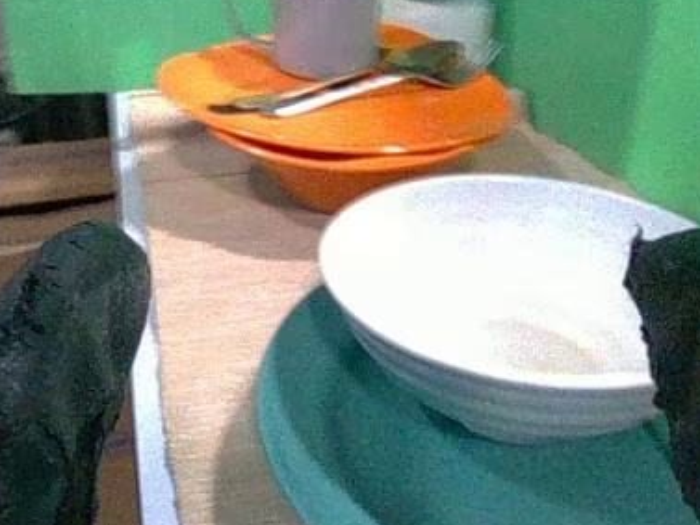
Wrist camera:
Question: What's the distance from my viewpoint to the point at (459,457), in m?
Answer: 0.268

Question: please estimate depth for the point at (671,141)
Use m.
Answer: 0.436

Question: the point at (615,84) further than 0.68 m from cam
Answer: No.

Question: How far away from the viewer does the point at (648,121) sit, in m?
Answer: 0.450

Question: Need depth of the point at (136,186) from the camera. Use m.
Answer: 0.474

Question: Camera distance of the point at (513,82), in m?
Answer: 0.590

Question: Find the distance between the point at (162,127) and the camera. Use m.
Answer: 0.561

